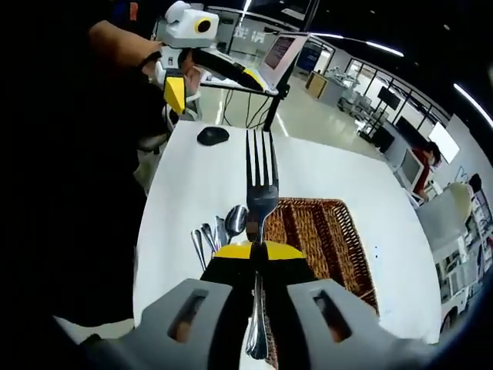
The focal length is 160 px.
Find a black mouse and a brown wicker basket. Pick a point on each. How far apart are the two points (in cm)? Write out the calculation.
Black mouse: pixel (212, 135), depth ≈ 46.7 cm
Brown wicker basket: pixel (317, 227), depth ≈ 35.8 cm
Offset in the image plane ≈ 36.7 cm
Depth offset = 46.7 - 35.8 = 10.9 cm
Total distance = √(offset in the image plane² + depth offset²) = √(36.7² + 10.9²) = 38.3 cm
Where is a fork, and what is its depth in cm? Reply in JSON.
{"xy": [263, 196], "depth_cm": 13.3}
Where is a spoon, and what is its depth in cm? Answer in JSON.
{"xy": [235, 223], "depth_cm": 31.1}
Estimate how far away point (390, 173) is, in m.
0.778
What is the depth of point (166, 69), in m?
0.151
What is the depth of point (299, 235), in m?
0.292
